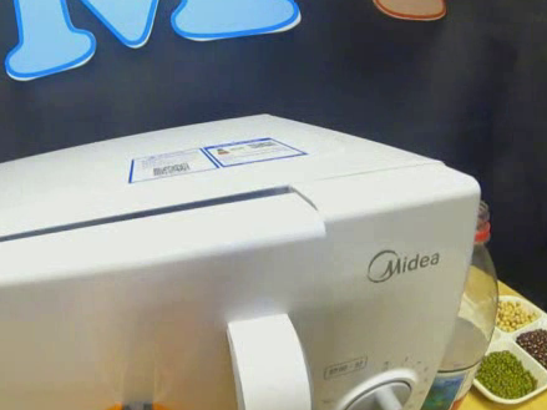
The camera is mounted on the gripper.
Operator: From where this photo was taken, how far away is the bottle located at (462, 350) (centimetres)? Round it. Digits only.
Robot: 19
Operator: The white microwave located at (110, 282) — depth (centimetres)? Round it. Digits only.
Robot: 10
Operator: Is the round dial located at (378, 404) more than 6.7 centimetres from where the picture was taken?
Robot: Yes
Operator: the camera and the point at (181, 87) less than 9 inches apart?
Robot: No
